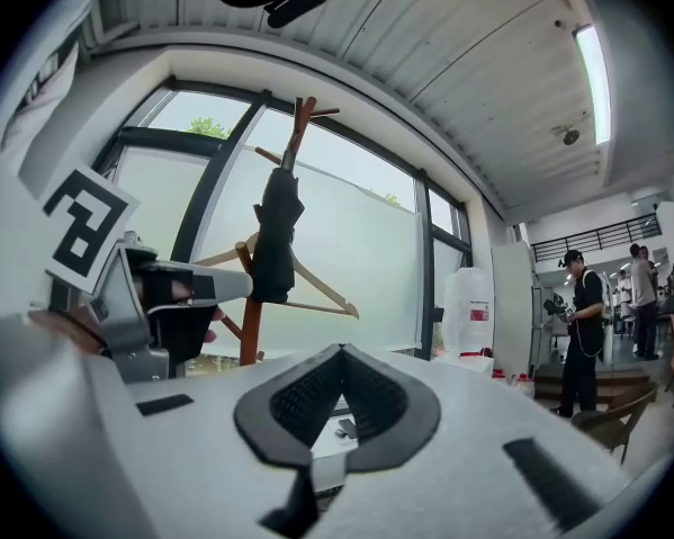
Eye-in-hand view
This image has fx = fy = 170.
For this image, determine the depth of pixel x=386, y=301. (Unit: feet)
4.0
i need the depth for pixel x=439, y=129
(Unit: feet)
4.0
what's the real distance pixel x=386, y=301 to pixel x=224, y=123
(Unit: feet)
5.9
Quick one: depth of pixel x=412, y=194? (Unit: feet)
5.2
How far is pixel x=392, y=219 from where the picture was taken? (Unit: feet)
4.4
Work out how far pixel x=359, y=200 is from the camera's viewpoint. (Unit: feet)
4.0
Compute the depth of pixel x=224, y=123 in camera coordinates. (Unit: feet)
2.8
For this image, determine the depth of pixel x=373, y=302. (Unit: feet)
3.9
